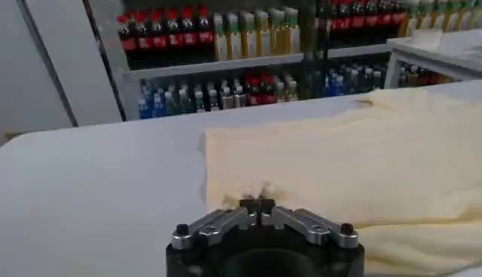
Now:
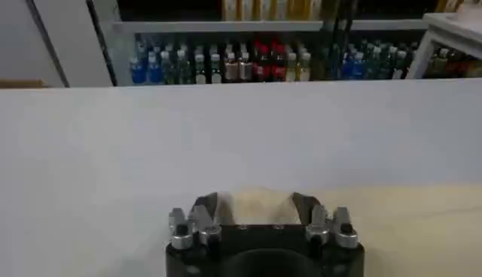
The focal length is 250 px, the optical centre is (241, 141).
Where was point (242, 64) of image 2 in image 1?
[236, 96]
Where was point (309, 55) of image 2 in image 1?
[295, 82]
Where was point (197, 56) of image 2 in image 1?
[197, 93]
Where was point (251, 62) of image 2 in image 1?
[245, 94]
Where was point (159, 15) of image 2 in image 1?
[161, 62]
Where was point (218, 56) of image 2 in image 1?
[215, 91]
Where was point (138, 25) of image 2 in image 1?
[143, 73]
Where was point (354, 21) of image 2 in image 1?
[329, 50]
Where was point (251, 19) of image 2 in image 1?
[240, 58]
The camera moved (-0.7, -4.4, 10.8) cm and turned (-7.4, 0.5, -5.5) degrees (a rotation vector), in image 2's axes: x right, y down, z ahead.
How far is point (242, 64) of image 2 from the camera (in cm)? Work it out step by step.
In image 1: (236, 96)
Lens distortion: small
Corrected for the turn = (236, 96) rotated by (7.4, -0.5, 5.5) degrees = (240, 61)
Parallax in y = 61 - 64 = -3 px, too small to triangulate
Depth by eye ≈ 115.7 cm
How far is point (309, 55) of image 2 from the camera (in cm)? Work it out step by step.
In image 1: (295, 82)
Lens distortion: small
Corrected for the turn = (295, 82) rotated by (7.4, -0.5, 5.5) degrees = (302, 53)
Parallax in x = 302 - 309 = -7 px, too small to triangulate
Depth by eye ≈ 118.6 cm
